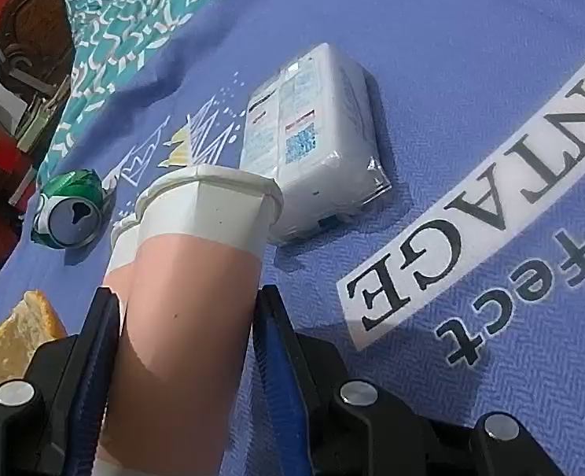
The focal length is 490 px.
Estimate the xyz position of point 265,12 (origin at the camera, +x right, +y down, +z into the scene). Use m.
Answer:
(-0.020, -0.218, 0.439)

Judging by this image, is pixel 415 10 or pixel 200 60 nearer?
pixel 415 10

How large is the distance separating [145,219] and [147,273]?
0.64 inches

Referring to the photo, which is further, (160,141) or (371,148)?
(160,141)

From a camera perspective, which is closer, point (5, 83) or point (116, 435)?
point (116, 435)

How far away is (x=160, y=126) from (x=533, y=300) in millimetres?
442

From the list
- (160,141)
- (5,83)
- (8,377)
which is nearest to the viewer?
(8,377)

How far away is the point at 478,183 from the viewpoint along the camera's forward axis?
17.2 centimetres

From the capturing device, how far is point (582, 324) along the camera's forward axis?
0.12 meters

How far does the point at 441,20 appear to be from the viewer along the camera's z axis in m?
0.24

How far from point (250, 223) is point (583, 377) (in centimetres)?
10.2

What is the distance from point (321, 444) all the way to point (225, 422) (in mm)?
39

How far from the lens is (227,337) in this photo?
0.11 m

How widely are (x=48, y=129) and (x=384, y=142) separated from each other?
6.405ft

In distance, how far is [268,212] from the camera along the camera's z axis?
0.398 feet

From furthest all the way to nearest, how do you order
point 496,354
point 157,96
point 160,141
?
point 157,96 > point 160,141 > point 496,354

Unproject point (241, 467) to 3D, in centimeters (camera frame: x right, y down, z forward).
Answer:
(-1.6, 9.1, 17.7)

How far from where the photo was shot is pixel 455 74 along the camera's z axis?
209mm

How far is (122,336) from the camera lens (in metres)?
0.10

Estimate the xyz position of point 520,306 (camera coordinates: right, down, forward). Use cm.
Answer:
(7.2, 2.2, 13.9)

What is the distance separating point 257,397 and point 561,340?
120mm

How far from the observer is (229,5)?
0.48 m

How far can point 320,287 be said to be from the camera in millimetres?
204
